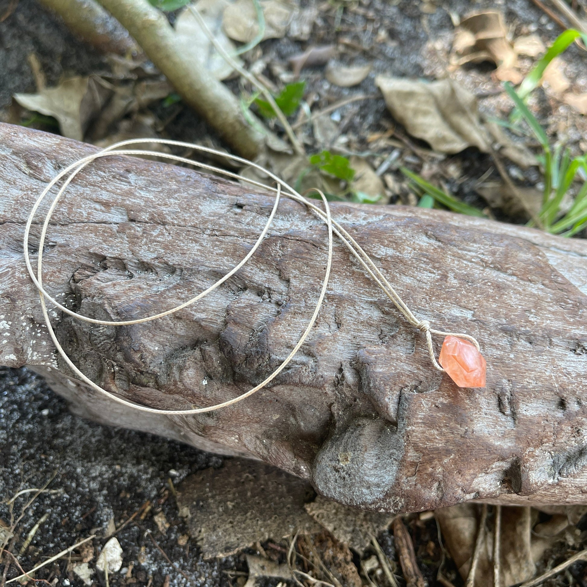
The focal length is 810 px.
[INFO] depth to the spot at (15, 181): 34.1 cm
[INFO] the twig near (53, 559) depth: 35.0 cm
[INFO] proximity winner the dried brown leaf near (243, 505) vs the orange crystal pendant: The orange crystal pendant
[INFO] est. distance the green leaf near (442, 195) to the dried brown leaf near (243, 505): 22.6 cm
